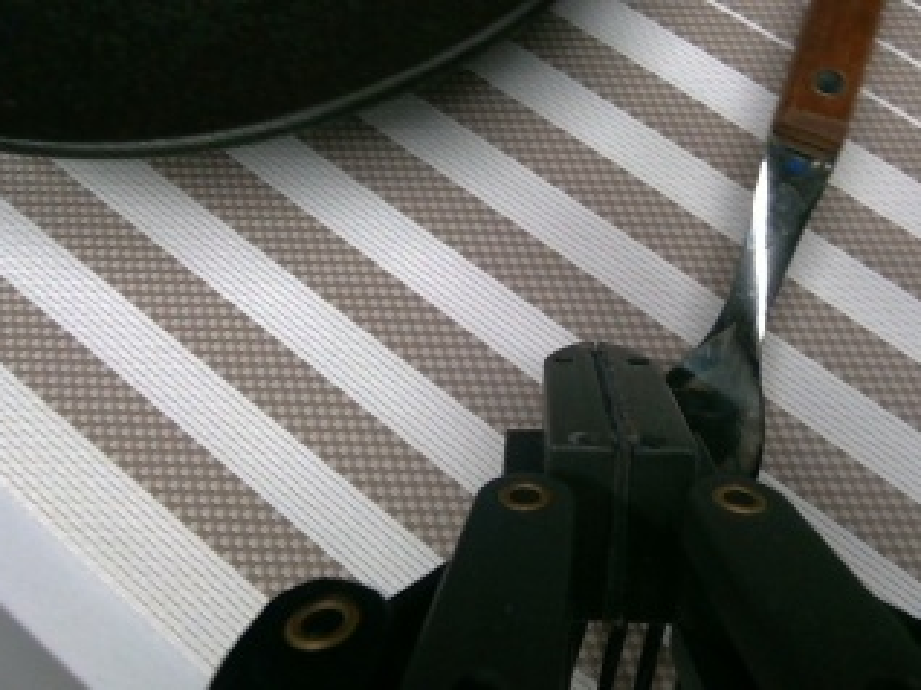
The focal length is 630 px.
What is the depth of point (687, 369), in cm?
9.6
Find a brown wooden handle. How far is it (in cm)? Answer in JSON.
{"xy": [821, 91], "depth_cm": 12.7}
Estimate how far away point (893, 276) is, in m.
0.122
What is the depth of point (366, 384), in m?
0.116
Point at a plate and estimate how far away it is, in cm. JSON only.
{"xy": [97, 79], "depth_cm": 11.3}
